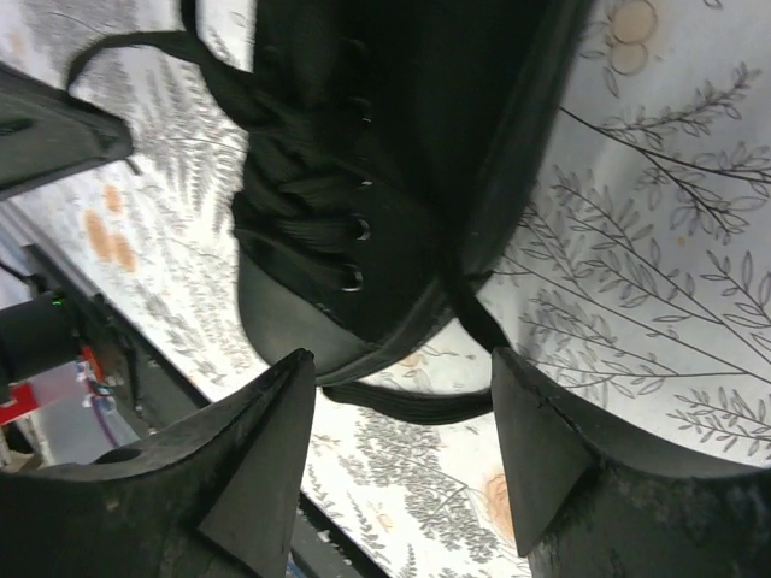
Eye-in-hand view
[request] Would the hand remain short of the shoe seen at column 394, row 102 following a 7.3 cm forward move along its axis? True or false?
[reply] False.
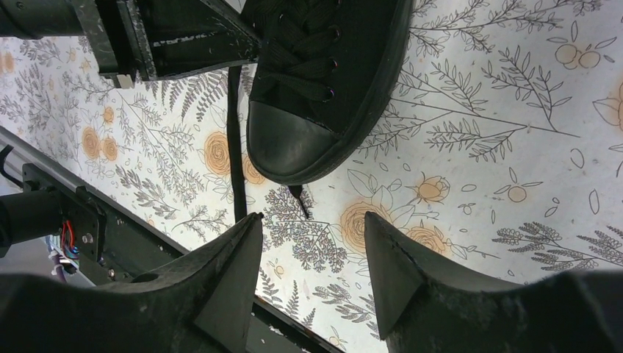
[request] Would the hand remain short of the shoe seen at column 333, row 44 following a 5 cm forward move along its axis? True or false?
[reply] True.
